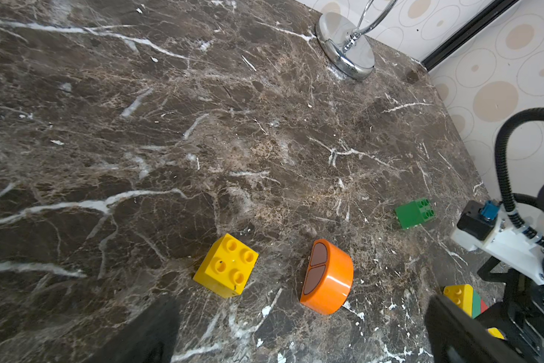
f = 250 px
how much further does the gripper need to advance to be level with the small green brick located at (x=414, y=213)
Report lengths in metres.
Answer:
0.240 meters.
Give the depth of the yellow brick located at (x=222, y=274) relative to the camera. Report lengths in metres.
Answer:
0.182 meters.
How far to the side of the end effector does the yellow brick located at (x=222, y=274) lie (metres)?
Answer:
0.056 meters to the left.
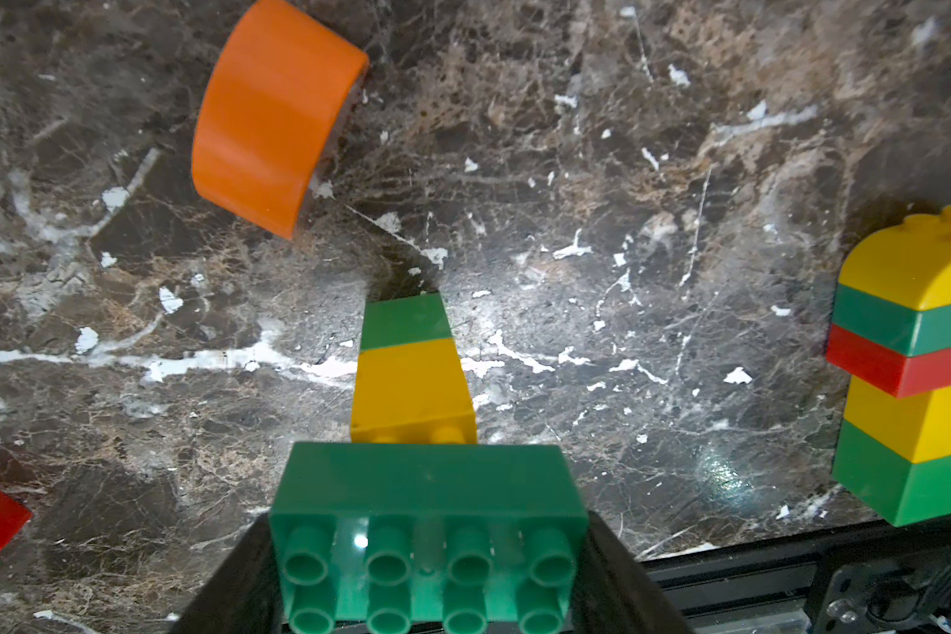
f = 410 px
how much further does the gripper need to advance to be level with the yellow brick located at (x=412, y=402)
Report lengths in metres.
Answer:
0.025 meters.
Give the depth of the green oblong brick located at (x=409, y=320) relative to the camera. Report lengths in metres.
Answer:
0.151 meters.
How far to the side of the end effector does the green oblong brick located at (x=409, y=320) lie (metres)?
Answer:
0.005 meters to the left.
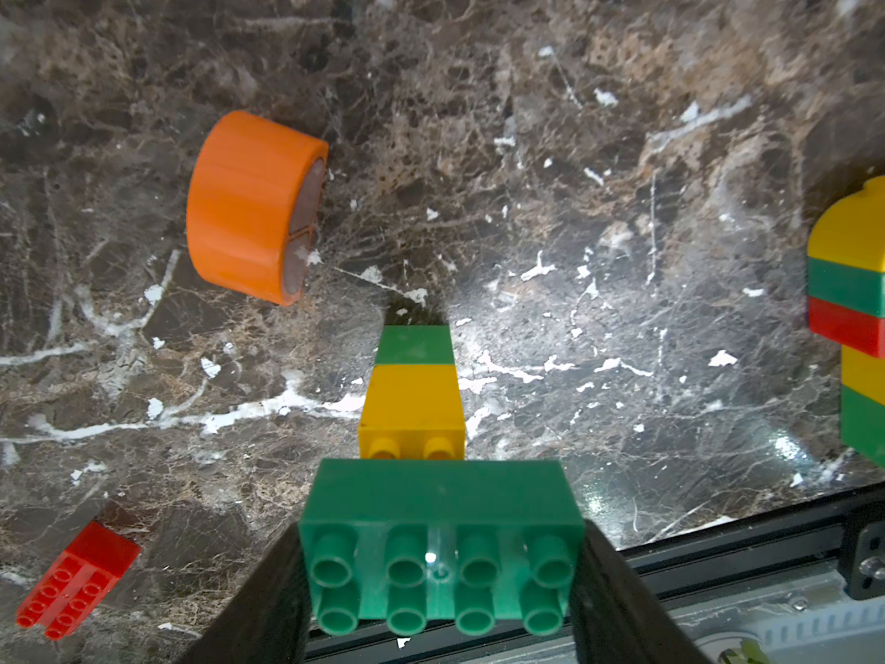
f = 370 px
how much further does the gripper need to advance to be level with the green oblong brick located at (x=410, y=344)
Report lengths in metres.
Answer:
0.076 meters.
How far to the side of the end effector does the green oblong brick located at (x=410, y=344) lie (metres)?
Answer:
0.011 meters to the left.
